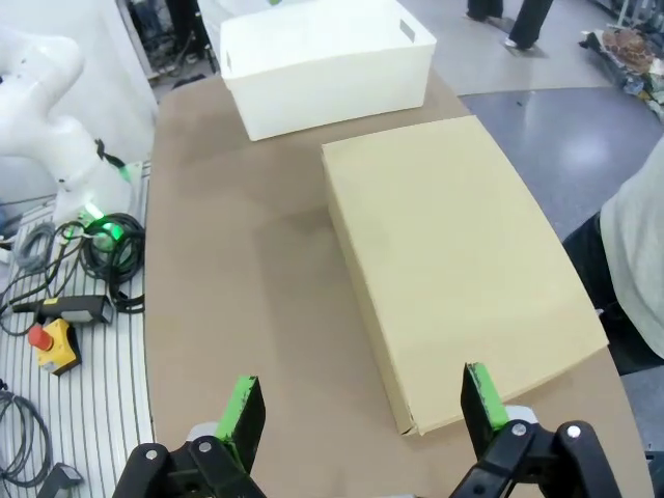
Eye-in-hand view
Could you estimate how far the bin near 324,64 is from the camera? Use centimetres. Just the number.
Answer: 52.5
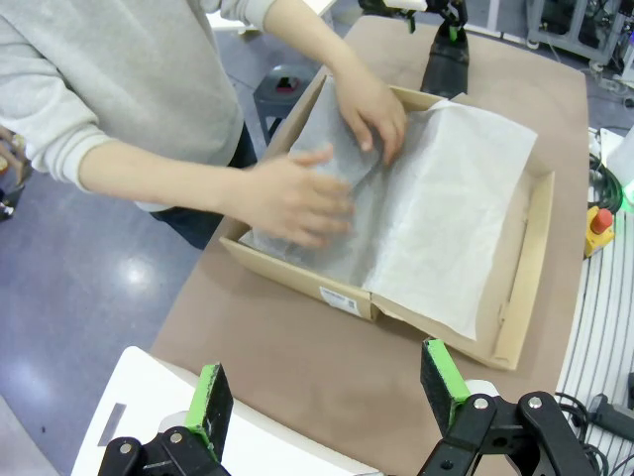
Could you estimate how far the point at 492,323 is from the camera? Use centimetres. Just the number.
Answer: 46.5
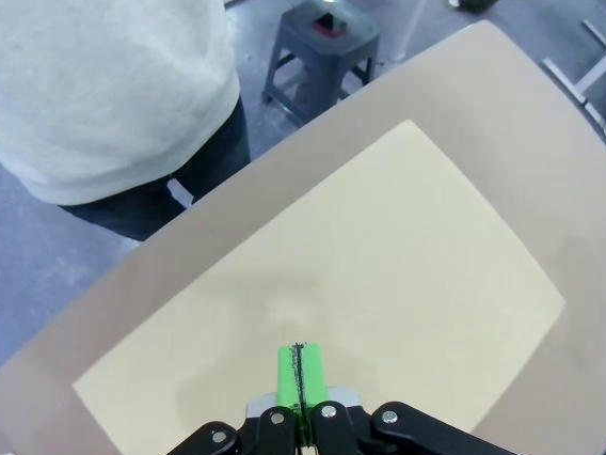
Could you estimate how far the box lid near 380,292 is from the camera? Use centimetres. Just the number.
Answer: 26.3
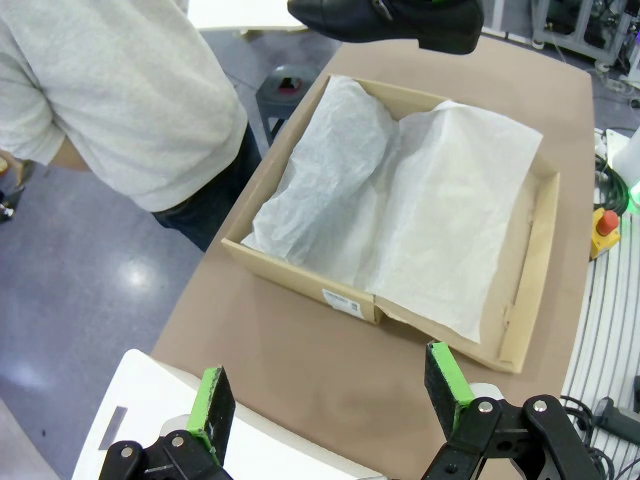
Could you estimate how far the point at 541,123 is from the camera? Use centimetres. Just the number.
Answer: 59.4
